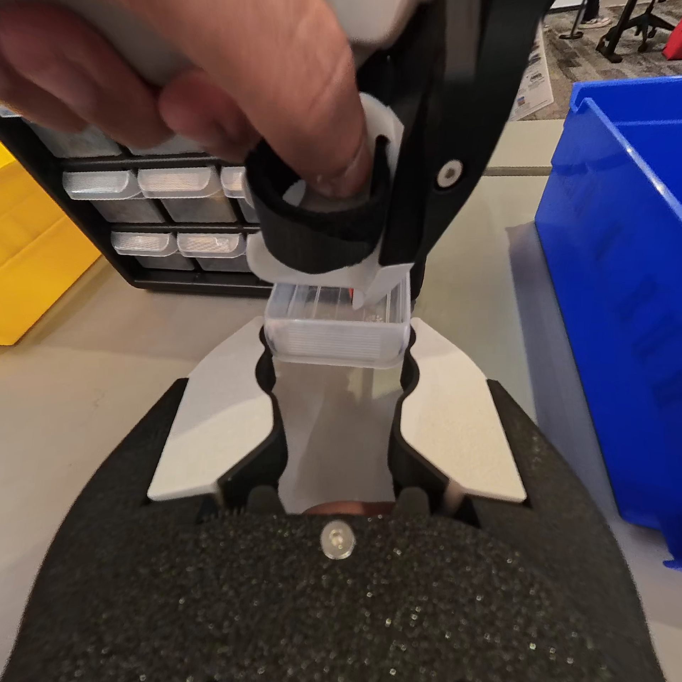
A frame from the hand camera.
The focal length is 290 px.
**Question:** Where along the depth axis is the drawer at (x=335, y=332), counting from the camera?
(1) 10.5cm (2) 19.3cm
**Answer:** 1

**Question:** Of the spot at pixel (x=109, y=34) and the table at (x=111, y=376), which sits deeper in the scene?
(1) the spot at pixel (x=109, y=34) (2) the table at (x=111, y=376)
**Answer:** 2

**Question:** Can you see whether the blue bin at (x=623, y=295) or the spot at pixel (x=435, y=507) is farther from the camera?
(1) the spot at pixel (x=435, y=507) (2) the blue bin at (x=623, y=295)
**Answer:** 2

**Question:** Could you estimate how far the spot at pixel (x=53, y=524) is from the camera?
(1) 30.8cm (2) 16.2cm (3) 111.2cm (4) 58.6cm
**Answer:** 2

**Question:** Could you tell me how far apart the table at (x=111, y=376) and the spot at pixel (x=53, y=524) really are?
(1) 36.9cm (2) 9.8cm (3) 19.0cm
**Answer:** 2

